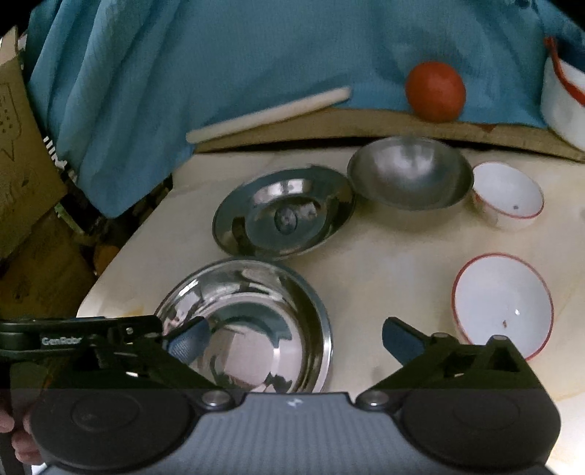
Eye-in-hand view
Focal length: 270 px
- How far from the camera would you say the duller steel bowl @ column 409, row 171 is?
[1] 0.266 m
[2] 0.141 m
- [1]
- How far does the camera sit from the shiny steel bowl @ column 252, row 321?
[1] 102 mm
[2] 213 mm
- [2]
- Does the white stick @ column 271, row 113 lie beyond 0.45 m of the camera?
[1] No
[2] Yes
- [1]
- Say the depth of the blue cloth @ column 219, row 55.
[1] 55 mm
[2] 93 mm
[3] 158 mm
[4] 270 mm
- [4]
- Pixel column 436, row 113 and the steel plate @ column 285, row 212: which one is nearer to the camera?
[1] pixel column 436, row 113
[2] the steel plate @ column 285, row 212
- [1]
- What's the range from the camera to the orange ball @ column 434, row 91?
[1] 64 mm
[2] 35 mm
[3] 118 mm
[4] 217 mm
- [4]
